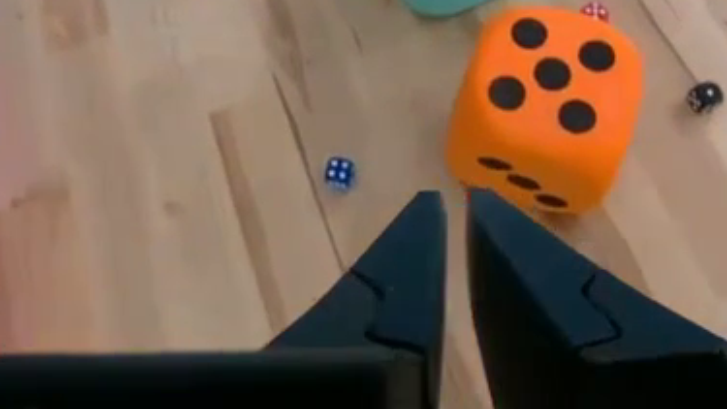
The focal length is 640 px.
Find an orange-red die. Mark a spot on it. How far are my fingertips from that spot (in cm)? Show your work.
Where the fingertips would meet: pixel (467, 227), depth: about 10.9 cm
Orange-red die: pixel (547, 107), depth: about 28.1 cm
Ahead = object depth - fingertip depth = 28.1 - 10.9 = 17.2 cm
Right of the fingertips: about 5.2 cm
Down from the fingertips: about -2.4 cm
Total distance = sqrt(ahead^2 + right^2 + down^2) = sqrt(17.2^2 + 5.2^2 + (-2.4)^2) = 18.1 cm
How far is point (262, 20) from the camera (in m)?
0.401
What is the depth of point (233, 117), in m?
0.375
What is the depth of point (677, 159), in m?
0.353
